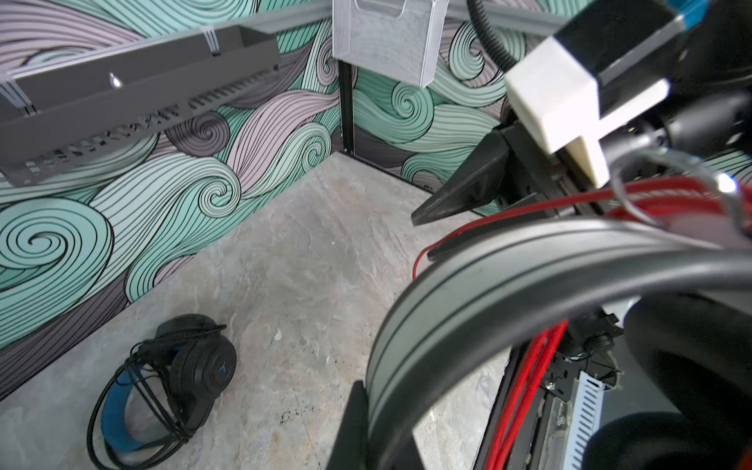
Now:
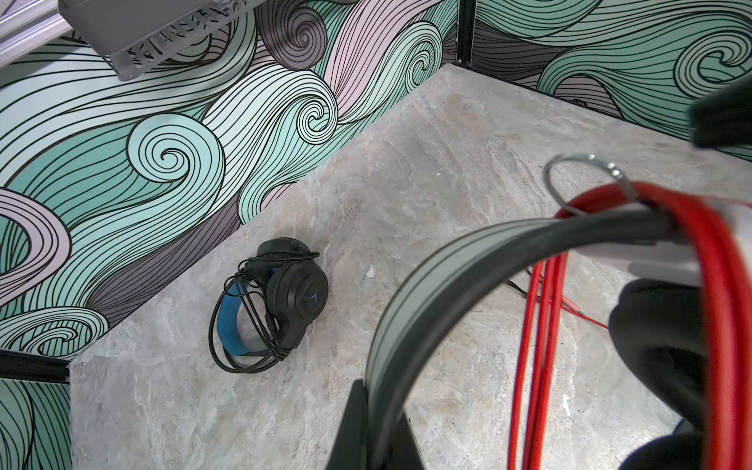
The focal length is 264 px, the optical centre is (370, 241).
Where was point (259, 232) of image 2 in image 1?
[153, 309]
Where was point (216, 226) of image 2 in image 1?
[94, 309]
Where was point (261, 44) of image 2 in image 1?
[164, 137]
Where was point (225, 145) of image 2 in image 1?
[115, 224]
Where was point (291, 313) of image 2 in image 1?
[198, 390]
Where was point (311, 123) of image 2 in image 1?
[214, 200]
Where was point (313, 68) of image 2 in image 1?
[216, 155]
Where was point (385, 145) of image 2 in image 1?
[287, 218]
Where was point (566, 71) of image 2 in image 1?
[417, 166]
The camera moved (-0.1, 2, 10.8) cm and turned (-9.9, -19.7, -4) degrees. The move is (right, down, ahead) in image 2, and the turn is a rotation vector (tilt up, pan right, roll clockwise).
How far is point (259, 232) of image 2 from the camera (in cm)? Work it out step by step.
Match in image 1: (153, 309)
Lens distortion: small
With the camera's turn undone = (153, 309) rotated by (9.9, 19.7, 4) degrees = (276, 245)
Parallax in x = 276 − 259 = 17 px
Pixels from centre = 276 − 370 = -94 px
Depth = (focal length × move right − pixels from centre × move ahead) ÷ parallax = (264 × (-0.1) − (-94) × 10.8) ÷ 17 = (-26.4 − (-1015.2)) ÷ 17 = 988.8 ÷ 17 = 58.2 cm
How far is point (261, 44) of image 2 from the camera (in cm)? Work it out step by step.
Match in image 1: (164, 137)
Lens distortion: small, but non-square pixels can throw off triangulation
Estimated depth ≈ 47.5 cm
